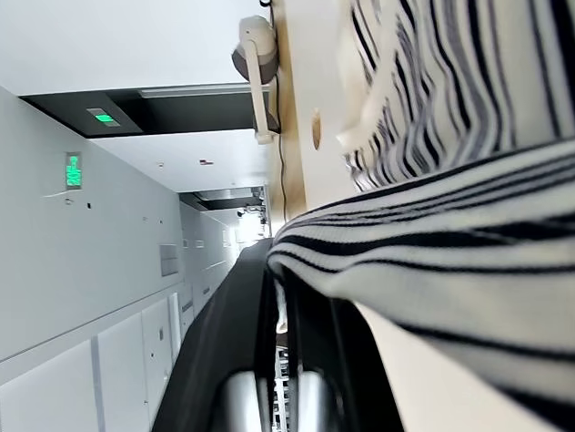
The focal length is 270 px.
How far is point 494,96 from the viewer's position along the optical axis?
0.09 meters

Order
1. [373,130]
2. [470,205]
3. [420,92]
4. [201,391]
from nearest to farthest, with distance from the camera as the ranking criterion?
[201,391] < [470,205] < [420,92] < [373,130]

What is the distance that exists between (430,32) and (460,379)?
0.14 metres

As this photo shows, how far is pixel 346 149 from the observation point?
8.03 inches

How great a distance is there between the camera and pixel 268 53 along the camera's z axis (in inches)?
25.58

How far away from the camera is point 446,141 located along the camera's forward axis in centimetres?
11.0

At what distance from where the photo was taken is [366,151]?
7.10 inches

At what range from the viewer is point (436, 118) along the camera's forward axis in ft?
0.38

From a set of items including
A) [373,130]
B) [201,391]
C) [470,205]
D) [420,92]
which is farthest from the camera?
[373,130]

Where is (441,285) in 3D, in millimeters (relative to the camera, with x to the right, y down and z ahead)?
(37, 17, 64)

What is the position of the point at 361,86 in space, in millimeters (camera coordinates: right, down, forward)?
(47, -81, 178)

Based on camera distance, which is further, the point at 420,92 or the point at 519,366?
the point at 420,92

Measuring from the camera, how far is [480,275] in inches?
2.44

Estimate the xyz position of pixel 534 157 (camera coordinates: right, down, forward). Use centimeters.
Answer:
(6.3, -1.5, 7.0)

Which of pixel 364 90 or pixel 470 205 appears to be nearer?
pixel 470 205

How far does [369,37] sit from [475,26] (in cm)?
8.4

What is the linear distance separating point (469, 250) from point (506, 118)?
47mm

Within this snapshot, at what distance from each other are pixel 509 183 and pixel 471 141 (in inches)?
1.36

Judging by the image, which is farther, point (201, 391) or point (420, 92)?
point (420, 92)

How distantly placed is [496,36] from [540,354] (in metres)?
0.09

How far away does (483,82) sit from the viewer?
0.09 meters

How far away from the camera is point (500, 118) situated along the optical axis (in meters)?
0.09
